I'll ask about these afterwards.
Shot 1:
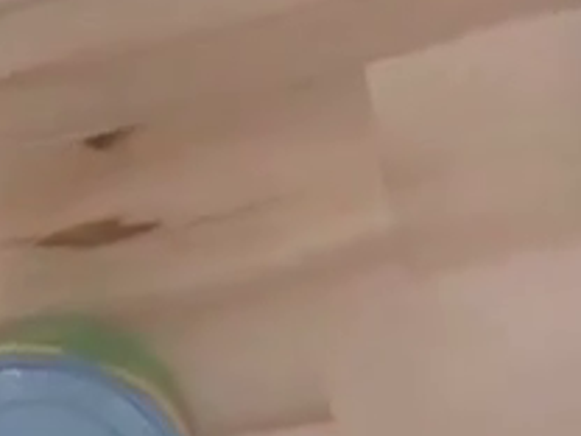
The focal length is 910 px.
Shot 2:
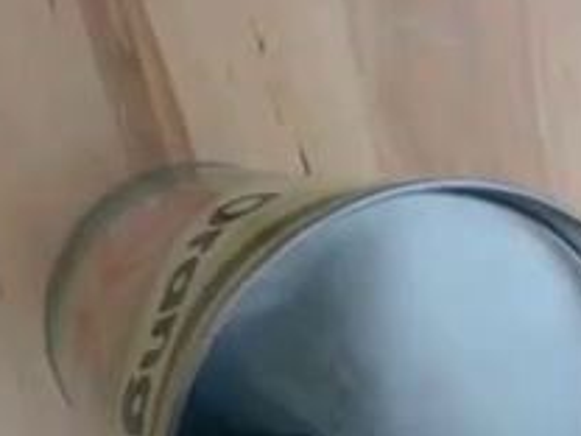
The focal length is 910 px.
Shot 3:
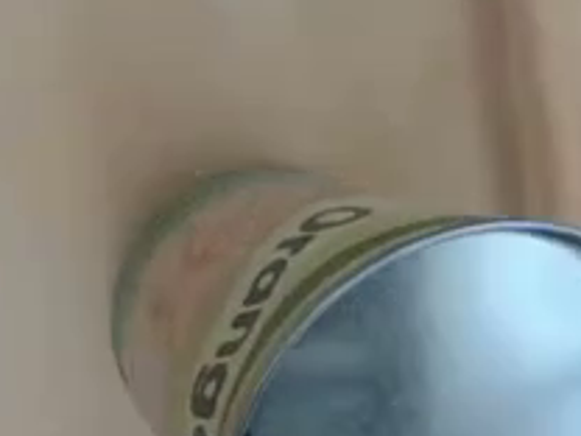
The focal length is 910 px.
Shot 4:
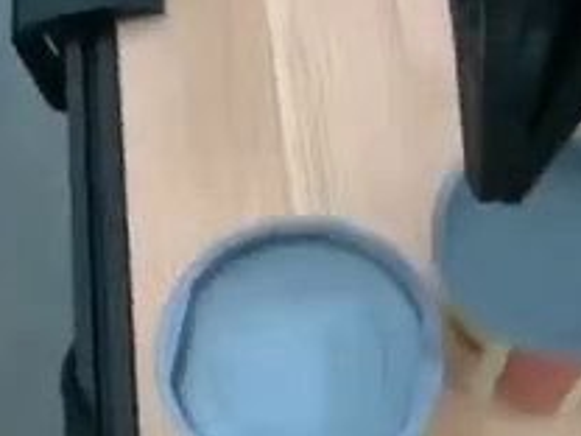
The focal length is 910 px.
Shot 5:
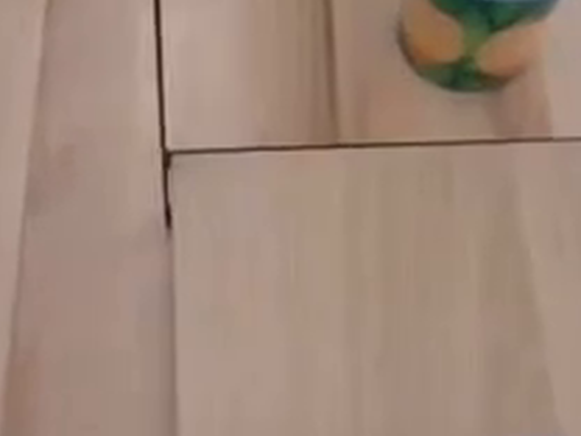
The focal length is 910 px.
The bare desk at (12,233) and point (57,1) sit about 0.132m from each other.
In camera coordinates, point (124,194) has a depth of 0.393m.
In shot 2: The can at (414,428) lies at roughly 0.114m from the camera.
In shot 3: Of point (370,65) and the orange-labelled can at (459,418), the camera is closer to the orange-labelled can at (459,418).
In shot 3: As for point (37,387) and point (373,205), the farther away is point (37,387).
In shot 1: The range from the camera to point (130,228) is 0.204m.
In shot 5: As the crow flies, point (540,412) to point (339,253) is 0.087m.
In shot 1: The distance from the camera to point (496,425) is 0.216m.
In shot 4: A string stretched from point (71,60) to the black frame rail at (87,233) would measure 0.076m.
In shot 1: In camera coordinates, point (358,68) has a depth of 0.208m.
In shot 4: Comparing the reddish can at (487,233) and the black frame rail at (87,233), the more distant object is the black frame rail.
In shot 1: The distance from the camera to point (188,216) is 0.205m.
